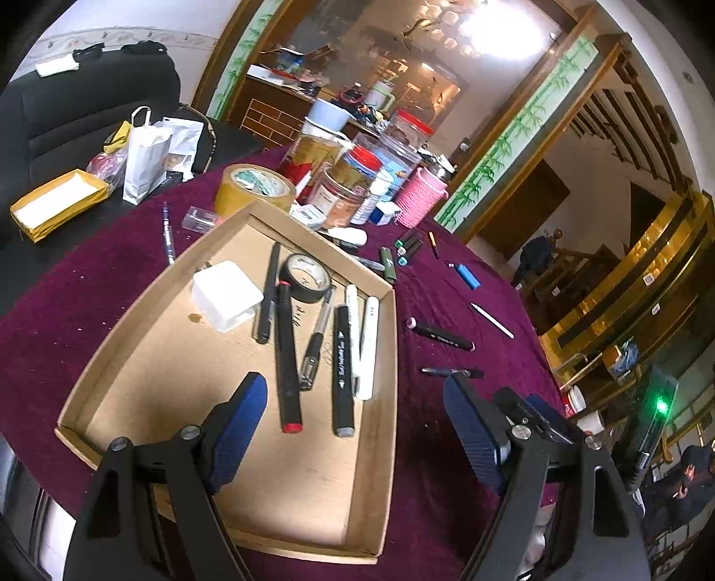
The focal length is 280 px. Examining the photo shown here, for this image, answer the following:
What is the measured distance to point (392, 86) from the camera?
3.569 feet

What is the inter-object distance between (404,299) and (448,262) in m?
0.285

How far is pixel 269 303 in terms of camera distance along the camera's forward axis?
0.242m

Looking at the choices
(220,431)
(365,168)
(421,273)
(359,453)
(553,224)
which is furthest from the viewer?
(553,224)

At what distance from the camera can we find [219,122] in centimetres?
102.2

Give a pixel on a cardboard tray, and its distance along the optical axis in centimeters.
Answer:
(179, 358), 17.2 centimeters

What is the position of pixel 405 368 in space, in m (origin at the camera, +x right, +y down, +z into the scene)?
(0.058, 0.081, 0.317)

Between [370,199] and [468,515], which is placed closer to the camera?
[468,515]

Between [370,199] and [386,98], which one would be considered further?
[386,98]

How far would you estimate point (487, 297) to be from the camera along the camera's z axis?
0.652 metres

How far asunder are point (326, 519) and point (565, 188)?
5734 mm

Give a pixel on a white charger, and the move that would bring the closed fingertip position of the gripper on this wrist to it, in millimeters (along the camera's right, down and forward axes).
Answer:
(227,295), offset (-104, -38, 75)

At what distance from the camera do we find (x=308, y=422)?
0.660 ft

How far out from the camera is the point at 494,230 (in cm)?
457.5

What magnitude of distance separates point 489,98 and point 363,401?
5.018 feet

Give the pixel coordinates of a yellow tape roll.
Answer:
[255,186]

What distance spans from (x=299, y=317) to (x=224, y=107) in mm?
1586

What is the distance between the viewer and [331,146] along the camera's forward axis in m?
0.390

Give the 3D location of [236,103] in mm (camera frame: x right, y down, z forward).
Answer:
(-626, -1027, 1065)

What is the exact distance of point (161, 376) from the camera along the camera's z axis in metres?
0.155

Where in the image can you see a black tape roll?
(306, 284)
